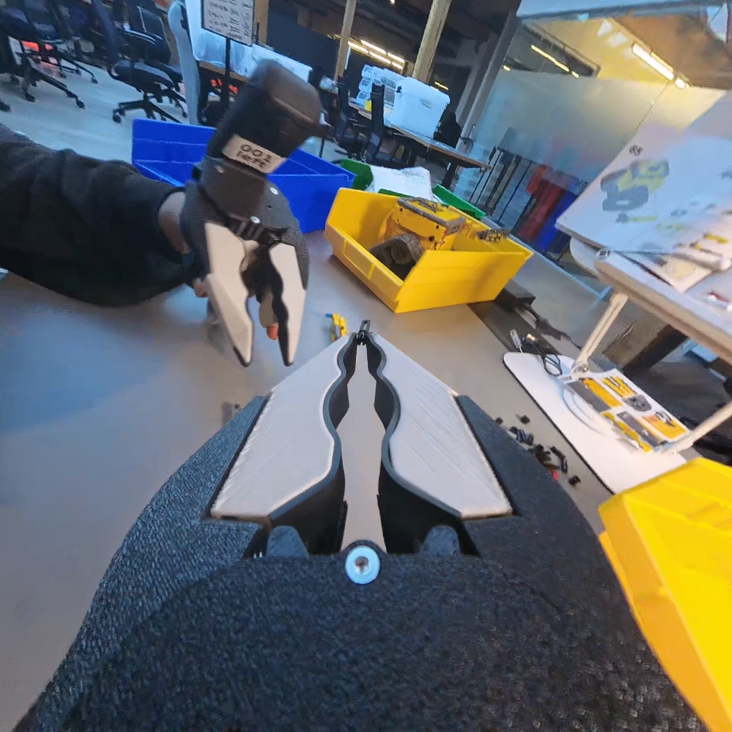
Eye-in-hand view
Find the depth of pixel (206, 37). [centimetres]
193 cm.
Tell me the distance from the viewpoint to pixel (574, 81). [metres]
3.92 m.
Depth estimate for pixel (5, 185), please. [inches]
10 in.
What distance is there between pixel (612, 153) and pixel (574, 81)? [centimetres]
122 cm.
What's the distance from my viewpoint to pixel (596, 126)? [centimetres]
371 cm.
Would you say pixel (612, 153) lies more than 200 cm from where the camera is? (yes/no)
Yes.
